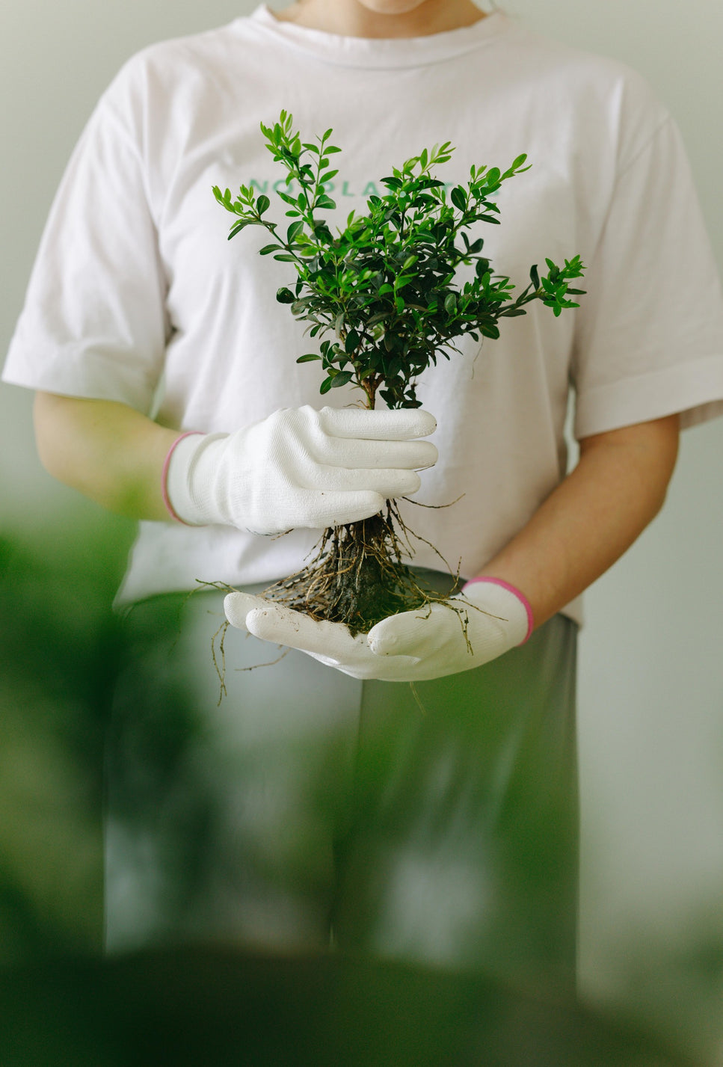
| the small plant at pixel <384, 324> ↔ pixel <102, 535> distance | 37.5 centimetres |
| the pink cuff trim on glove at pixel <167, 476> or the small plant farther away | the pink cuff trim on glove |
| viewer distance to pixel <102, 535> | 41.2 centimetres |
| the gardening glove at pixel <399, 634> distance from lens | 79.5 centimetres |
| camera depth of pixel <208, 312> | 97.7 centimetres |
| depth of pixel <318, 464> | 81.9 centimetres |
| pixel <679, 389> depth estimate | 99.9 centimetres |
